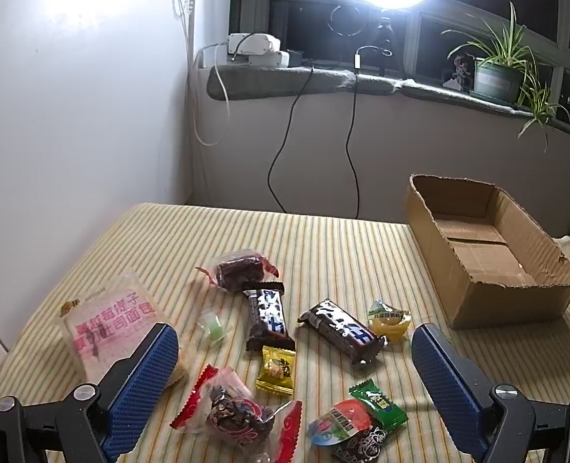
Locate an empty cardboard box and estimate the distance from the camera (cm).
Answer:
[490,253], 38.0 cm

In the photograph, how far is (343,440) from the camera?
0.162 metres

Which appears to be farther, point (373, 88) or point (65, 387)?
point (373, 88)

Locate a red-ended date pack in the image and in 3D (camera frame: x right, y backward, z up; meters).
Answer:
[239, 417], at (-0.029, -0.168, -0.113)

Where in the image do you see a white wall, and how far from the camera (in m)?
[44, 129], 0.270 m

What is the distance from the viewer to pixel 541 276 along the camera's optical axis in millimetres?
307

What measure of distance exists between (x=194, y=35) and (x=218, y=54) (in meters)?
0.081

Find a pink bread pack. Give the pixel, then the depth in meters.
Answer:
(108, 327), 0.212 meters

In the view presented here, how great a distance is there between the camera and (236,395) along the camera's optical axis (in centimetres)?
20.3

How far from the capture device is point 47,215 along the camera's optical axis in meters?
0.297

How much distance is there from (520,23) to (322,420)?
1853mm

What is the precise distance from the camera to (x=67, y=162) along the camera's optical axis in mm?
324

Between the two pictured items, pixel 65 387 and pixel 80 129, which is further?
pixel 80 129

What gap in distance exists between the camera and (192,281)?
0.323 meters

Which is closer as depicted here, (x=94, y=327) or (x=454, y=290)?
(x=94, y=327)

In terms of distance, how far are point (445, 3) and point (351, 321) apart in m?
1.513

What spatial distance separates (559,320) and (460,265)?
185mm

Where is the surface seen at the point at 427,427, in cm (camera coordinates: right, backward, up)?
(10.5, -18.4, -14.6)

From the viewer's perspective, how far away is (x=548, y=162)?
0.639 meters

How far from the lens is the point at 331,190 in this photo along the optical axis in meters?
0.751

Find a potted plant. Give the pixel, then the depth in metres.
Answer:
(501,73), 0.589 metres

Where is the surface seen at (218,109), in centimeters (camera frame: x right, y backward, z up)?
(-15.5, -67.9, 28.1)

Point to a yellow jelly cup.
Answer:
[389,324]
